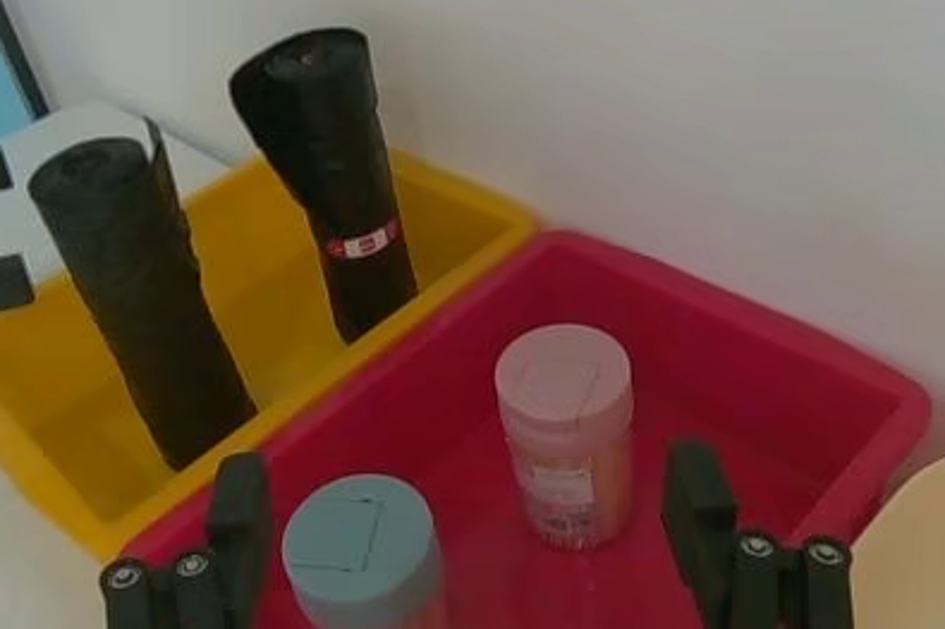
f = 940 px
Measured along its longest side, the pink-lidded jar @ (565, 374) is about 8.9 cm.
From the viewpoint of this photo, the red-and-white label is 43.4 cm away.
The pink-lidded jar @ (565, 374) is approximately 4.4 cm in width.
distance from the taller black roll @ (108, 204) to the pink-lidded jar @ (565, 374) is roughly 17.6 cm
